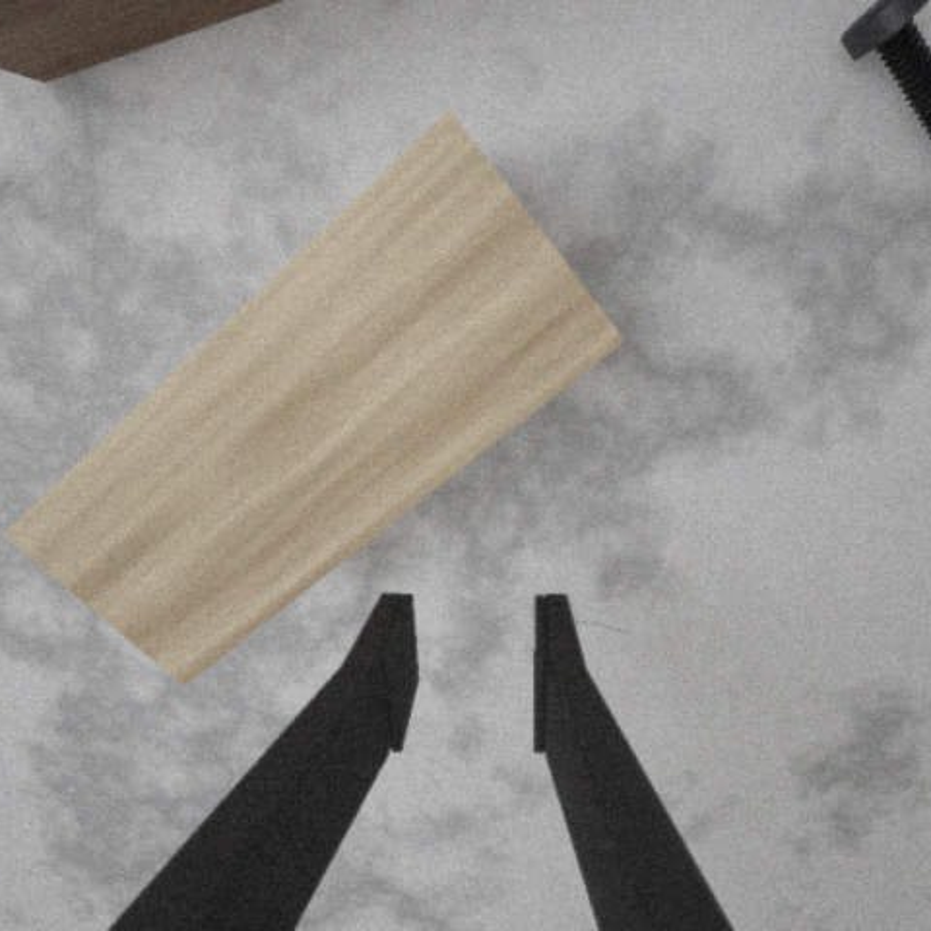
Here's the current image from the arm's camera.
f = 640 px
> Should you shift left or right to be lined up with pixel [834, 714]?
right
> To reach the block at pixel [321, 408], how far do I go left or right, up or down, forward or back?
left by 0.9 in / up by 1.7 in / forward by 0.0 in
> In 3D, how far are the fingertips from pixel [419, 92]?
4.5 in
